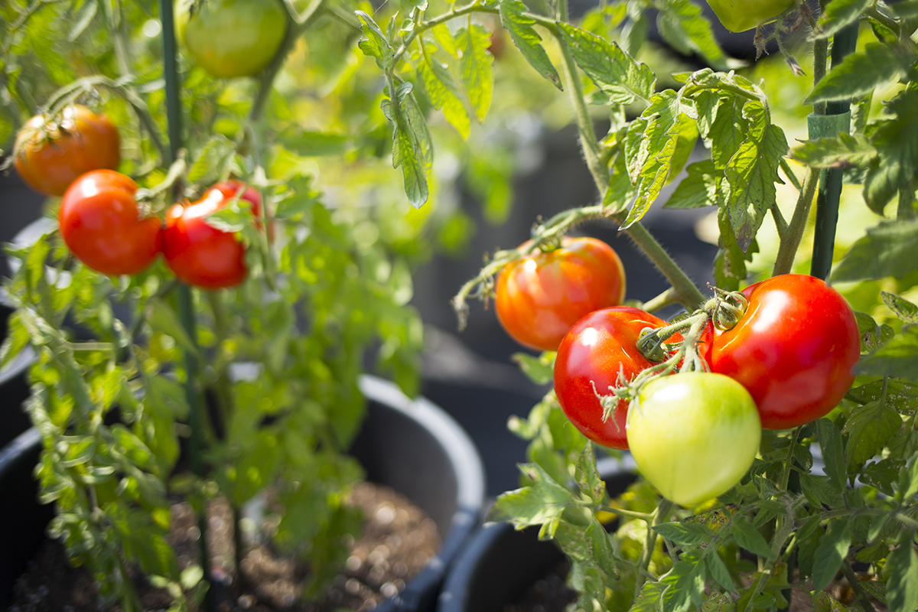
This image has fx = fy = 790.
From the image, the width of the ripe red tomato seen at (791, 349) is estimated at 7.0 centimeters.
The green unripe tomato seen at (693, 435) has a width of 5.4 centimeters.
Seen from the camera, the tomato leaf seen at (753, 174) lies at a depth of 36.5 centimeters.
